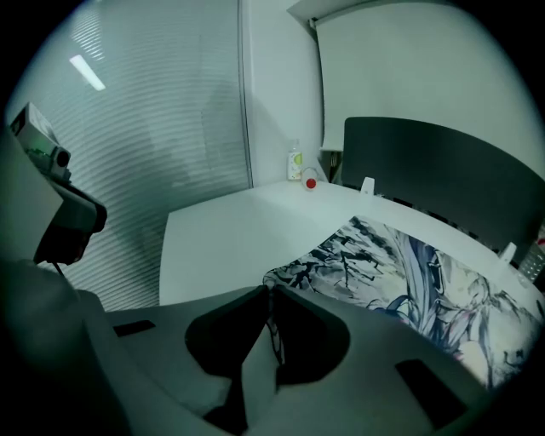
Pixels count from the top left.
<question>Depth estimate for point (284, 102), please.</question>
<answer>0.437 m or so.</answer>
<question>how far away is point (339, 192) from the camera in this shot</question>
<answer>It's about 0.406 m away.</answer>
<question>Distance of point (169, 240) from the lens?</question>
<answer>Its depth is about 0.227 m.</answer>
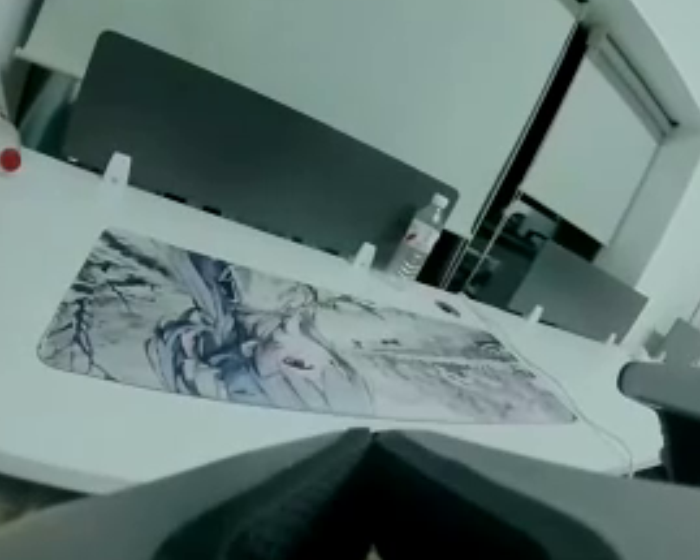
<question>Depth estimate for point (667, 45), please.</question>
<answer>0.972 m or so.</answer>
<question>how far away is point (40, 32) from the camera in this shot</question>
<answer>It's about 0.602 m away.</answer>
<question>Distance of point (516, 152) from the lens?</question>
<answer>Its depth is about 1.128 m.</answer>
